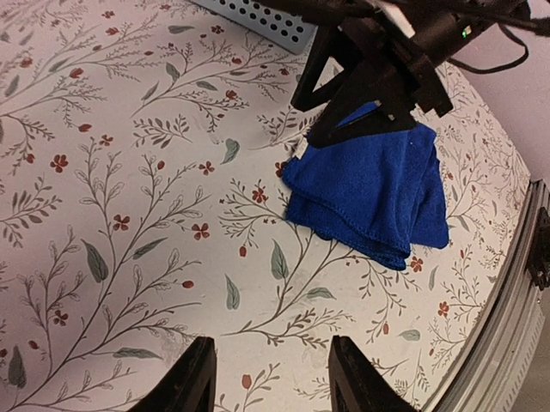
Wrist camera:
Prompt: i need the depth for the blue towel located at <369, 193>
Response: 25.1 cm

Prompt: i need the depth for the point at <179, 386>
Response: 6.2 cm

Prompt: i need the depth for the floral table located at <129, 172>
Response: 21.7 cm

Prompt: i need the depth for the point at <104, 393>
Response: 15.1 cm

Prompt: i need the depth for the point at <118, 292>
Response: 18.3 cm

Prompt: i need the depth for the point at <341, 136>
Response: 20.7 cm

